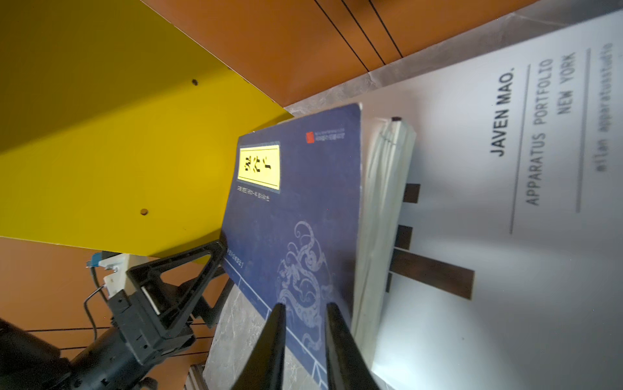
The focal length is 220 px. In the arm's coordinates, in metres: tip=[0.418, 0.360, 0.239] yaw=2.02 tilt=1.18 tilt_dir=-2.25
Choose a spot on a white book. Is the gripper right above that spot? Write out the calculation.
White book: pixel (505, 236)
Going straight down, the gripper lands at: (370, 315)
Offset right in the picture ≈ 0.073 m
Offset up in the picture ≈ 0.027 m
Picture right, in the arm's axes = (cos(yaw), sin(yaw)) = (cos(2.02), sin(2.02)) = (-0.434, 0.901)
Picture up, in the arm's axes = (-sin(yaw), cos(yaw)) = (-0.901, -0.434)
Move = offset right × picture right + offset up × picture up = 0.073 × (-0.434, 0.901) + 0.027 × (-0.901, -0.434) = (-0.056, 0.054) m
New position = tip + move = (0.418, 0.360) + (-0.056, 0.054) = (0.362, 0.414) m
Distance to move = √((-0.056)² + 0.054²) = 0.078 m
Lined up (within 0.02 m)? 0.078 ≥ 0.02, so no
